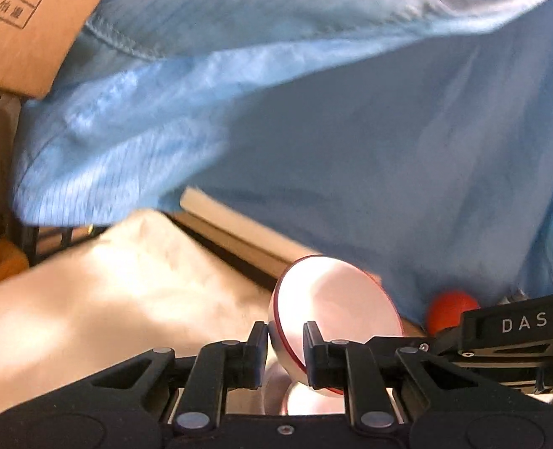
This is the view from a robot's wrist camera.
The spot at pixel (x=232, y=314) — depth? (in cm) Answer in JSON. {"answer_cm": 29.8}
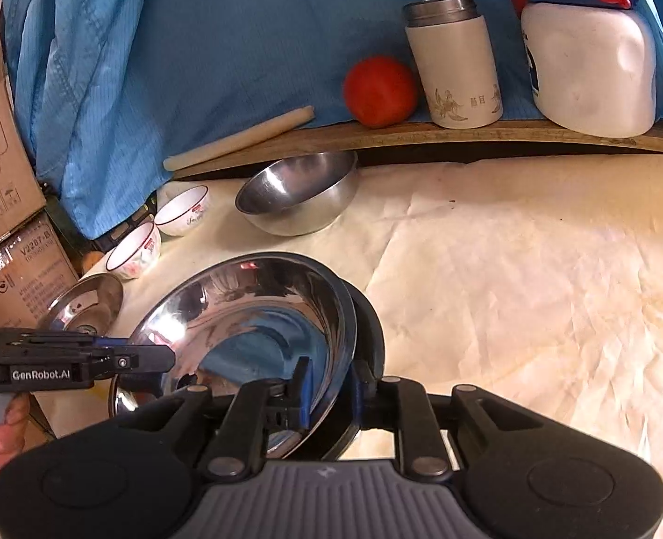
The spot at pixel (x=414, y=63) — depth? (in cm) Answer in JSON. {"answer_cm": 27.0}
